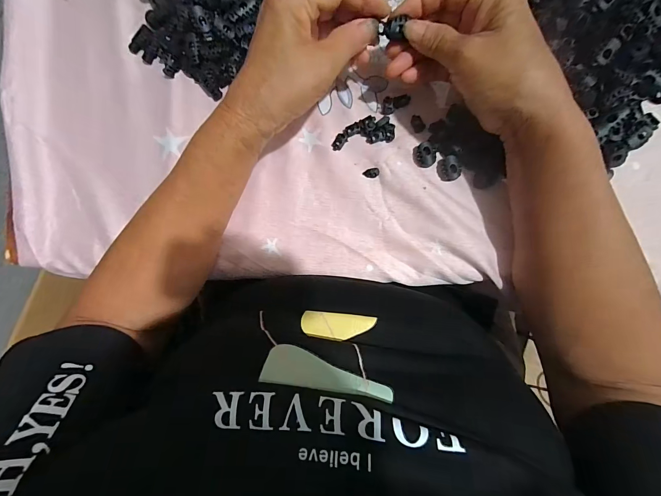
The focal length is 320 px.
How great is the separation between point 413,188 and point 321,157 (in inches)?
3.69

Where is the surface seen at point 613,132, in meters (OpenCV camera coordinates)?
(0.244, -0.099, 0.276)

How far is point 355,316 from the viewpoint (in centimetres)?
23.8

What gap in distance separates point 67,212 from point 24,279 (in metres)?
0.527

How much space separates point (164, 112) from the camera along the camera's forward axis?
0.332 m

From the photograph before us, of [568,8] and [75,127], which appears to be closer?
[568,8]

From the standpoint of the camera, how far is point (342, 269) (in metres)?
0.304

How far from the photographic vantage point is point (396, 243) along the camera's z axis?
298 mm

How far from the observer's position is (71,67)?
337 millimetres

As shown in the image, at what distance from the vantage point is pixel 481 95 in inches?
9.02

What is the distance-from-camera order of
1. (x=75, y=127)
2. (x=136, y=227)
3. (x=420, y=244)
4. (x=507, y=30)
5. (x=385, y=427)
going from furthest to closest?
(x=75, y=127), (x=420, y=244), (x=136, y=227), (x=507, y=30), (x=385, y=427)

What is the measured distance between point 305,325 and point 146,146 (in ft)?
0.847

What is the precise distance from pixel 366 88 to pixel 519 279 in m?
0.225

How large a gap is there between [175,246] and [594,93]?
1.209 feet

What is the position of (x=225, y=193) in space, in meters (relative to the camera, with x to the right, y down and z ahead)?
(-0.087, -0.045, 0.266)

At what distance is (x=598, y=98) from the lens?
0.874ft

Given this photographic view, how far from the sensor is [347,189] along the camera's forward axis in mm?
308

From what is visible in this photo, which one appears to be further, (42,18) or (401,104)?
(42,18)

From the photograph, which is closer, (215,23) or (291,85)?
(291,85)

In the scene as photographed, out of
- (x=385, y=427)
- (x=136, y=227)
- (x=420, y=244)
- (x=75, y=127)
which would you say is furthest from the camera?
(x=75, y=127)

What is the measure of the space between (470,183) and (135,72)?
14.15 inches

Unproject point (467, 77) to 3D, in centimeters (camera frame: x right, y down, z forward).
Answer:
(9.7, -12.1, 22.7)

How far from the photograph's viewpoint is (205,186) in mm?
251
